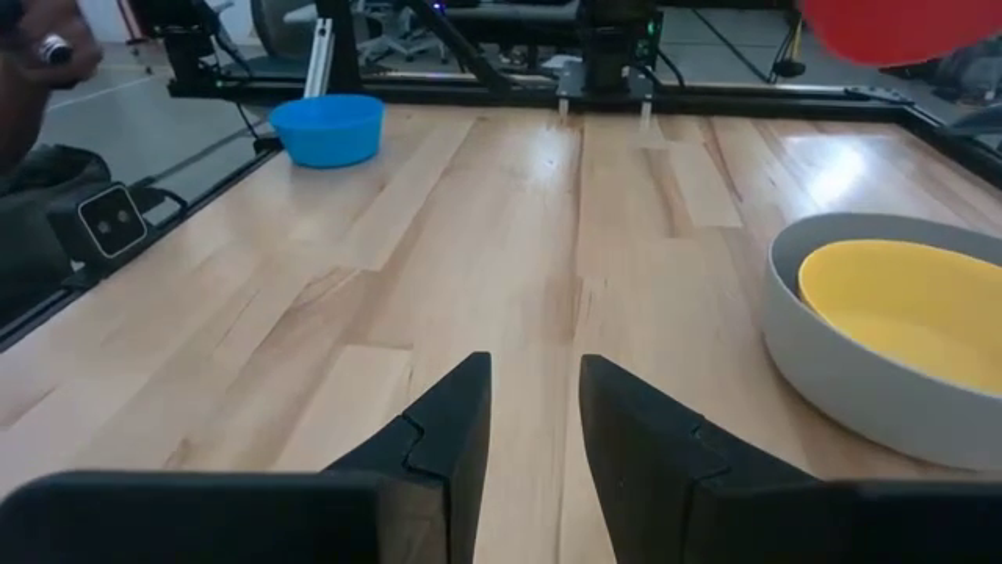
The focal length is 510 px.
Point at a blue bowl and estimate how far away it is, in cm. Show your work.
Location: (335, 138)
Opposite edges: (280, 138), (381, 124)
Span in pixels = √((381 - 280)² + (138 - 124)²) = 102 px
Actual span ≈ 10.1 cm
Distance from the camera = focal length · actual span / span in pixels = 510 · 10.1 / 102 = 50.5 cm
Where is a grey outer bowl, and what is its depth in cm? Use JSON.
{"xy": [913, 412], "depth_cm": 21.0}
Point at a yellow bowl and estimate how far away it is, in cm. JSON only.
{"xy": [905, 295], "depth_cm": 28.8}
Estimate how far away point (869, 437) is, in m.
0.239
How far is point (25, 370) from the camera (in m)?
0.291
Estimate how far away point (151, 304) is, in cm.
34.0
